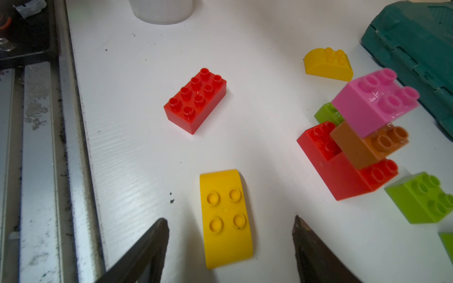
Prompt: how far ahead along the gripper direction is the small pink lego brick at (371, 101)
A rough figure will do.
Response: roughly 3 centimetres

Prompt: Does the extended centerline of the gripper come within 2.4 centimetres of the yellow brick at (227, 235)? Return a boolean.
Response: true

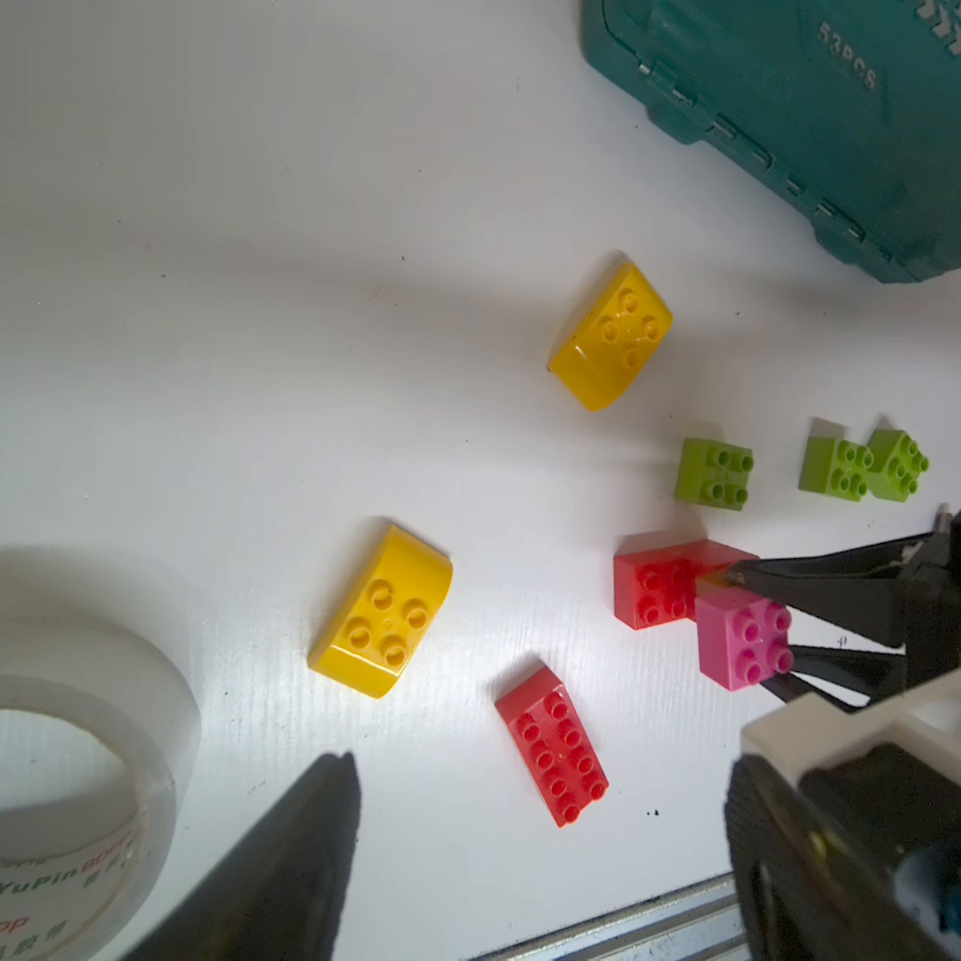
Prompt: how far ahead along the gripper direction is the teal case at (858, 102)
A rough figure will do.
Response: roughly 23 centimetres

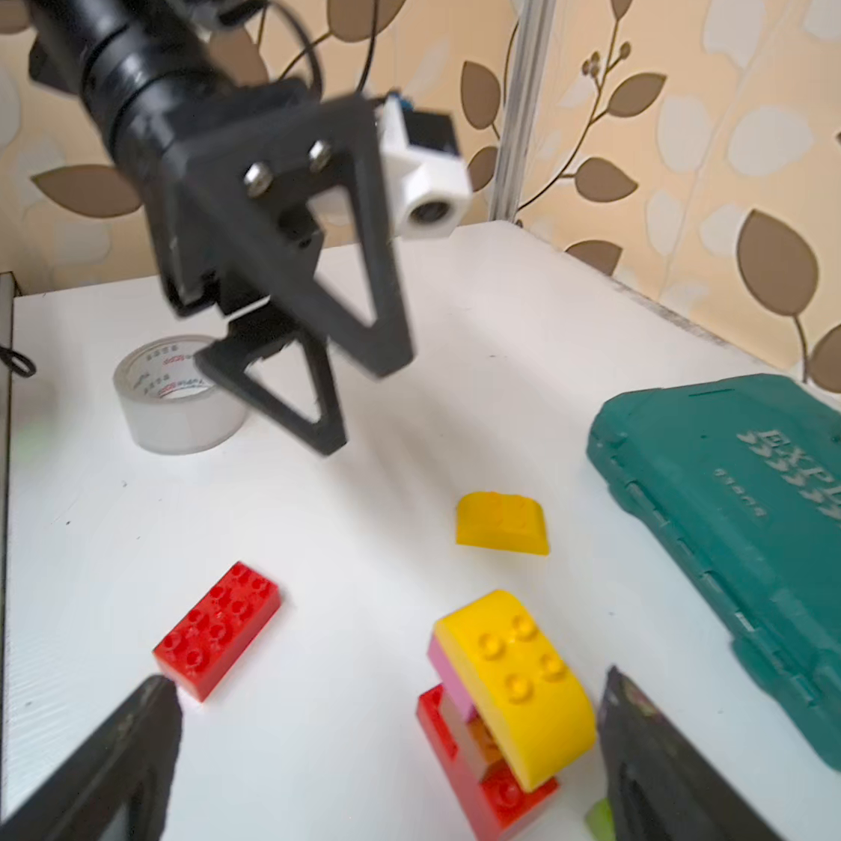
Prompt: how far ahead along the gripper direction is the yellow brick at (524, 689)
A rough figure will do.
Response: roughly 6 centimetres

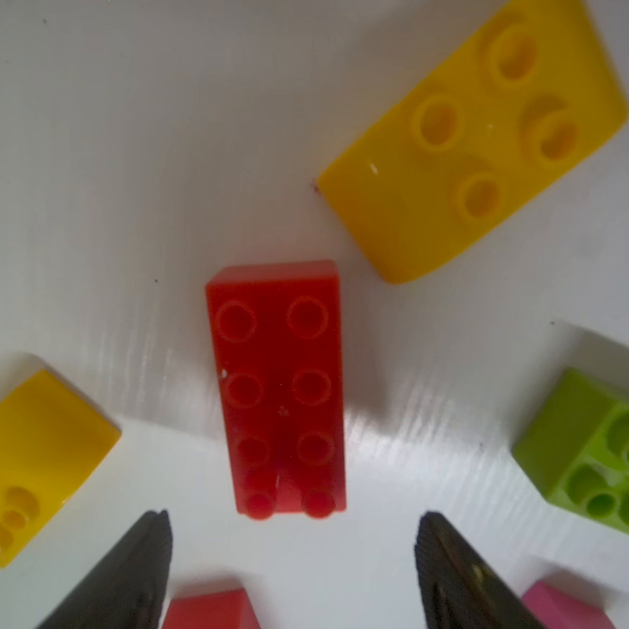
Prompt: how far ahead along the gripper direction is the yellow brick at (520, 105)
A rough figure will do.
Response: roughly 2 centimetres

